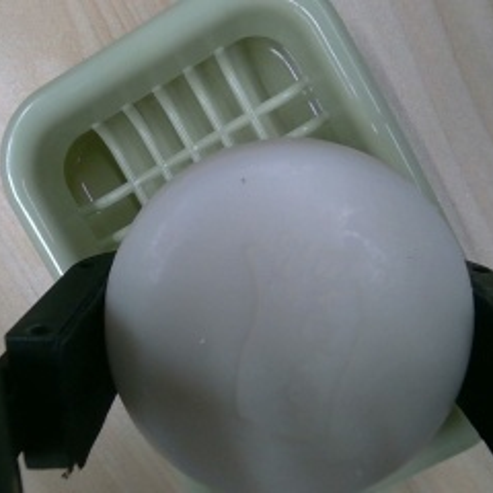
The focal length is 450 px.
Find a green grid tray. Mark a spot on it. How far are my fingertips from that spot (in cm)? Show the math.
Where the fingertips would meet: pixel (266, 272), depth ≈ 11.2 cm
Green grid tray: pixel (44, 132), depth ≈ 10.0 cm
Ahead = object depth - fingertip depth = 10.0 - 11.2 = -1.2 cm
Right of the fingertips ≈ -5.1 cm
Down from the fingertips ≈ -3.2 cm
Distance = √(ahead² + right² + down²) = √((-1.2)² + (-5.1)² + (-3.2)²) = 6.1 cm
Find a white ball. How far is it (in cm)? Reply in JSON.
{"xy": [288, 317], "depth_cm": 6.8}
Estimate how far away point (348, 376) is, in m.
0.07
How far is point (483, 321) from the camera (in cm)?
7.9
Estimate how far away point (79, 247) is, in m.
0.11
